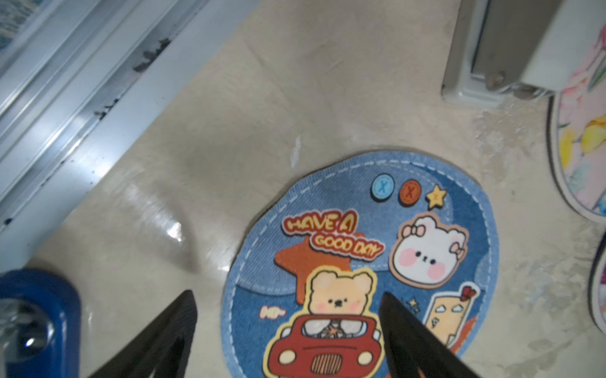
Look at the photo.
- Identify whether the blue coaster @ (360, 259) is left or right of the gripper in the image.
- right
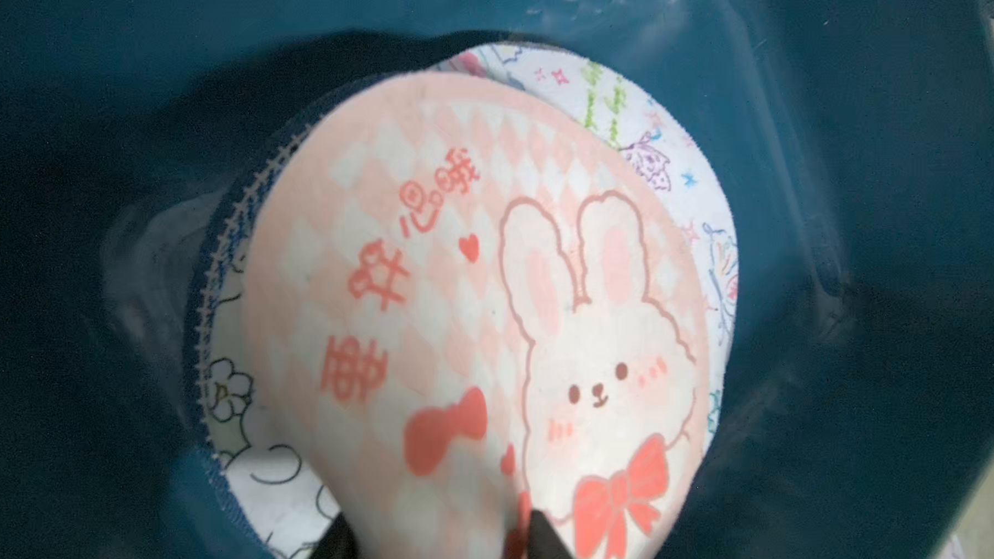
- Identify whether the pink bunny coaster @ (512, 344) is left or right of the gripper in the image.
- right
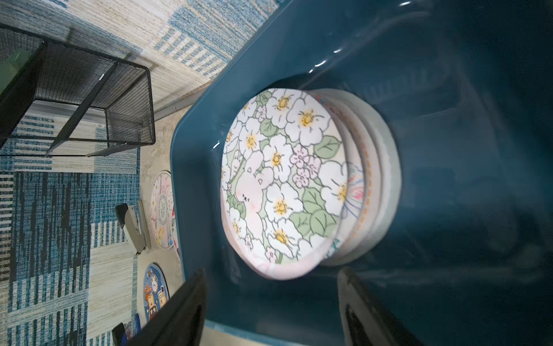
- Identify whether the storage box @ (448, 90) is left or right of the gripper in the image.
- right
